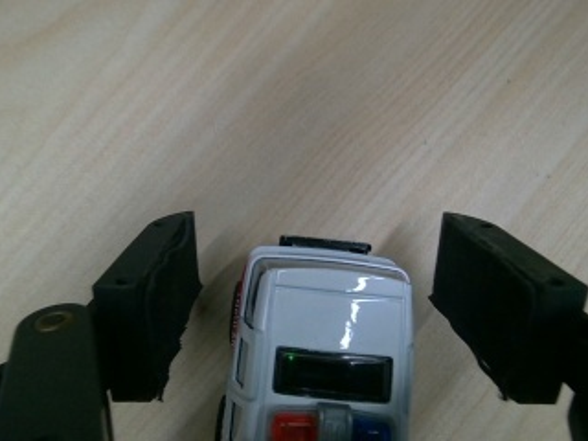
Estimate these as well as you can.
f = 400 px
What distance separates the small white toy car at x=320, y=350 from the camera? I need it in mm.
Around 84 mm.

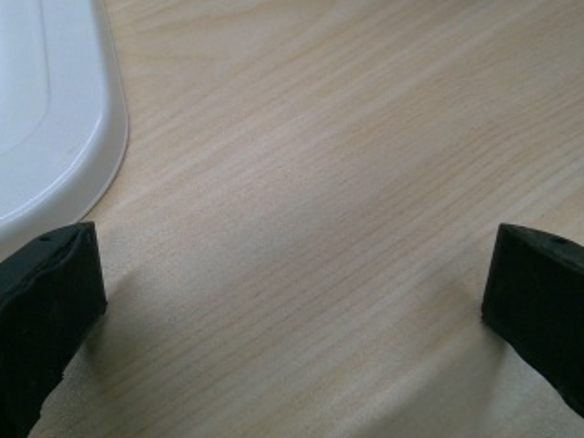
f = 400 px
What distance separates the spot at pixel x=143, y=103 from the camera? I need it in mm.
Around 123 mm.

